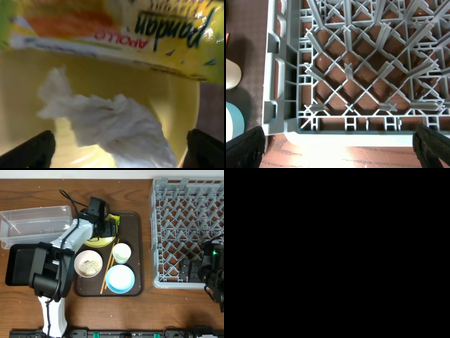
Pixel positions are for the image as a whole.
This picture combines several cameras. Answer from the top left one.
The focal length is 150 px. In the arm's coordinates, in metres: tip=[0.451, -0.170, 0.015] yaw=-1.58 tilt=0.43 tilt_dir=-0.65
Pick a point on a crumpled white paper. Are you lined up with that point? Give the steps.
Crumpled white paper: at (109, 122)
Going straight down, the gripper lands at: (118, 137)
Gap right in the picture ≈ -0.008 m
Gap up in the picture ≈ 0.015 m
Picture right, in the arm's axes = (cos(yaw), sin(yaw)) = (cos(-1.58), sin(-1.58)) = (-0.009, -1.000)
Picture up, in the arm's axes = (-sin(yaw), cos(yaw)) = (1.000, -0.009)
Move = gap right · picture right + gap up · picture up = -0.008 · (-0.009, -1.000) + 0.015 · (1.000, -0.009) = (0.015, 0.008) m
Goal = tip + move = (0.451, -0.170) + (0.015, 0.008) = (0.466, -0.162) m
Distance to move = √(0.015² + 0.008²) = 0.017 m
Lined up (within 0.02 m)? 0.017 < 0.02, so yes
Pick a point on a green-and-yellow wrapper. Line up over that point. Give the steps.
Green-and-yellow wrapper: at (119, 32)
Going straight down, the gripper lands at: (118, 137)
Gap right in the picture ≈ -0.001 m
Gap up in the picture ≈ 0.065 m
Picture right, in the arm's axes = (cos(yaw), sin(yaw)) = (cos(-1.58), sin(-1.58)) = (-0.009, -1.000)
Picture up, in the arm's axes = (-sin(yaw), cos(yaw)) = (1.000, -0.009)
Move = gap right · picture right + gap up · picture up = -0.001 · (-0.009, -1.000) + 0.065 · (1.000, -0.009) = (0.065, 0.000) m
Goal = tip + move = (0.451, -0.170) + (0.065, 0.000) = (0.516, -0.170) m
Distance to move = √(0.065² + 0.000²) = 0.065 m
Lined up before the move (within 0.02 m)? 0.065 ≥ 0.02, so no
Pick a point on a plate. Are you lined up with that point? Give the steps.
Plate: at (12, 93)
Going straight down, the gripper lands at: (118, 137)
Gap right in the picture ≈ -0.064 m
Gap up in the picture ≈ 0.027 m
Picture right, in the arm's axes = (cos(yaw), sin(yaw)) = (cos(-1.58), sin(-1.58)) = (-0.009, -1.000)
Picture up, in the arm's axes = (-sin(yaw), cos(yaw)) = (1.000, -0.009)
Move = gap right · picture right + gap up · picture up = -0.064 · (-0.009, -1.000) + 0.027 · (1.000, -0.009) = (0.028, 0.064) m
Goal = tip + move = (0.451, -0.170) + (0.028, 0.064) = (0.479, -0.106) m
Distance to move = √(0.028² + 0.064²) = 0.070 m
Lined up (within 0.02 m)? 0.070 ≥ 0.02, so no
